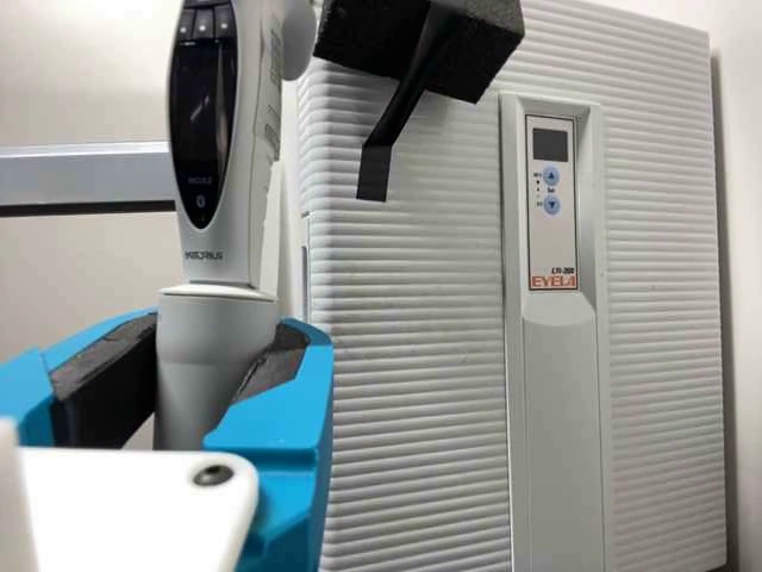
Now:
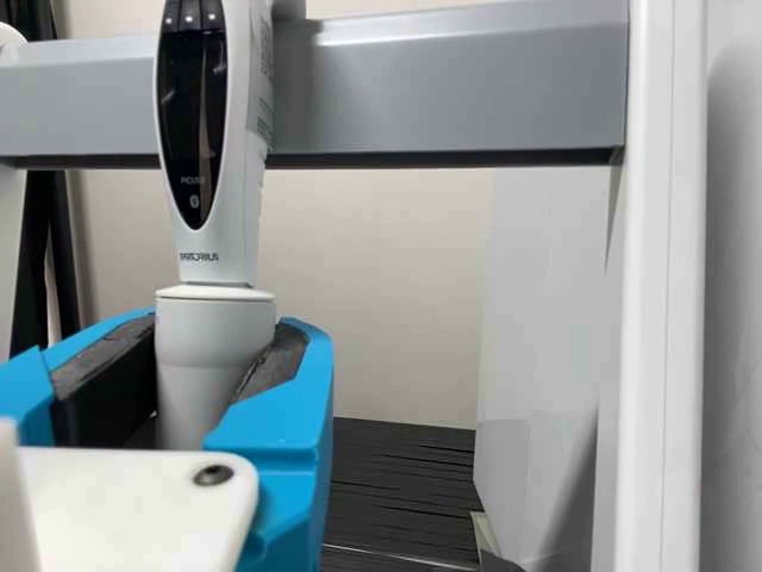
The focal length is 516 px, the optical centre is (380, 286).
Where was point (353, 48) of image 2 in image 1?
[103, 155]
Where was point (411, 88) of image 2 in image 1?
[132, 173]
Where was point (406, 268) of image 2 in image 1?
hidden
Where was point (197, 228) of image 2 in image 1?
moved
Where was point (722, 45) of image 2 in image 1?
[280, 161]
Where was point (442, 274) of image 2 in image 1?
hidden
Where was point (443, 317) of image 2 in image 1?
hidden
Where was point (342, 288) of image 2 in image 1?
hidden
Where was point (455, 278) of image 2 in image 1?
hidden
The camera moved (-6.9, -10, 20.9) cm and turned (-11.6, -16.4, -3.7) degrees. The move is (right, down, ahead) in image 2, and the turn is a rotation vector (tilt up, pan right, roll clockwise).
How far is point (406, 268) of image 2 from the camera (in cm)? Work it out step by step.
Match in image 1: hidden, so can't triangulate
Estimated depth ≈ 76.7 cm
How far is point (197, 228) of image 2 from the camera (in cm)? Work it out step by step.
Match in image 1: it moved, so can't triangulate
Estimated depth ≈ 11.5 cm
